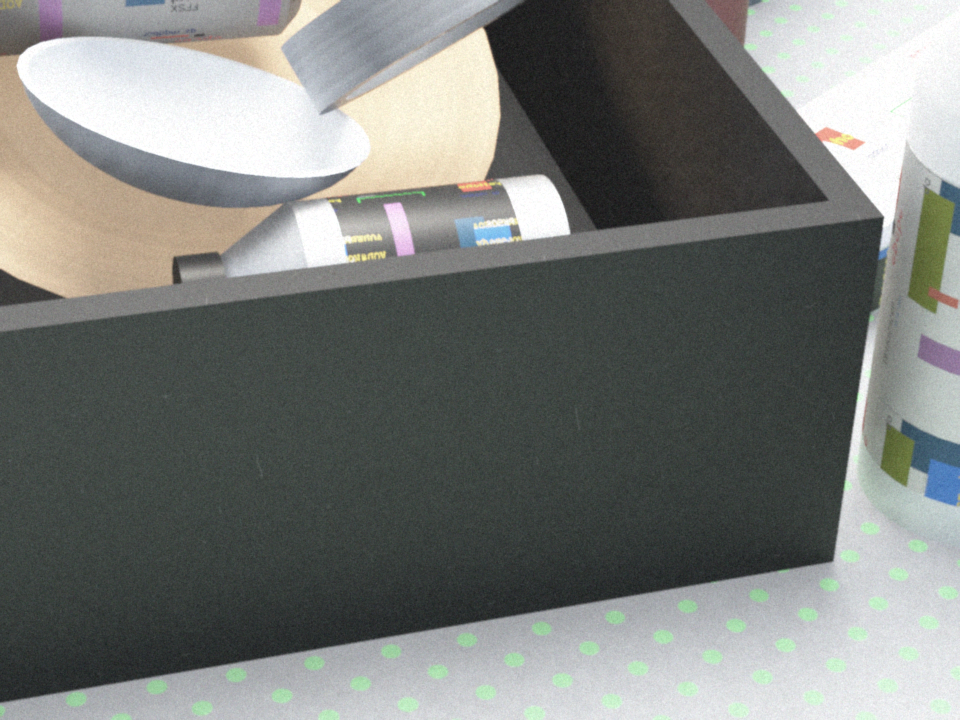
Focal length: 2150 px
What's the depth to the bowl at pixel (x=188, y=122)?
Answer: Close to 28.0 inches.
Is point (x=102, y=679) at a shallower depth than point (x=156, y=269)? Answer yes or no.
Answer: Yes.
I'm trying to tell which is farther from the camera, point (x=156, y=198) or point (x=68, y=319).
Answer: Probably point (x=156, y=198).
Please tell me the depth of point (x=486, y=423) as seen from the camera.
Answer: Estimated at 22.7 inches.
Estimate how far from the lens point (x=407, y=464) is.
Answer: Roughly 22.7 inches.
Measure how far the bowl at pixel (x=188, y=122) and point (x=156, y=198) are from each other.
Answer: Roughly 1.3 inches.
